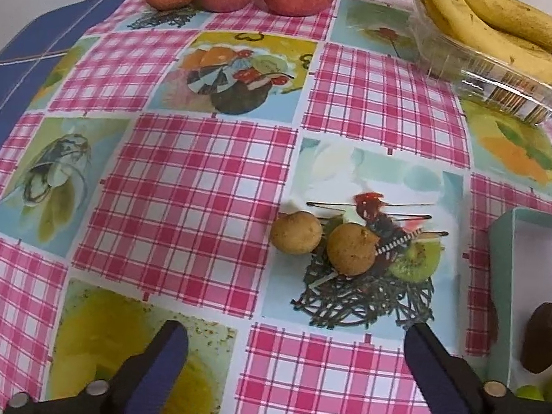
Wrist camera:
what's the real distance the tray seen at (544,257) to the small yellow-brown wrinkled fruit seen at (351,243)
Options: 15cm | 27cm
15cm
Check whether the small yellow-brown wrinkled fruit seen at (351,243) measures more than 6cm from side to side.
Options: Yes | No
No
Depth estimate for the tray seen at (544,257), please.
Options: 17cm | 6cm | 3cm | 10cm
17cm
